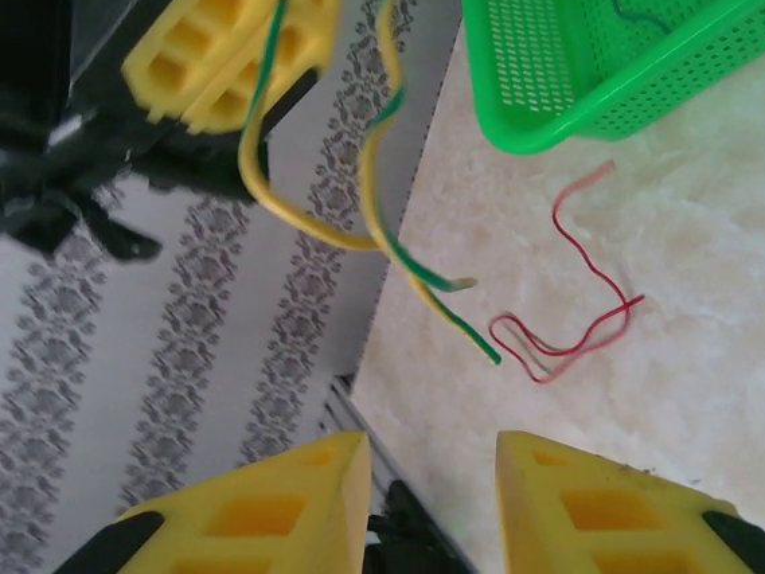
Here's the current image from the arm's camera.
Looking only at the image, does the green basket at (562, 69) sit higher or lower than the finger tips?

higher

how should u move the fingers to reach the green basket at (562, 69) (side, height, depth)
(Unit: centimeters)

11.1 centimeters to the right, 2.2 centimeters up and 39.5 centimeters forward

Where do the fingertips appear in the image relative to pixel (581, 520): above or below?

above

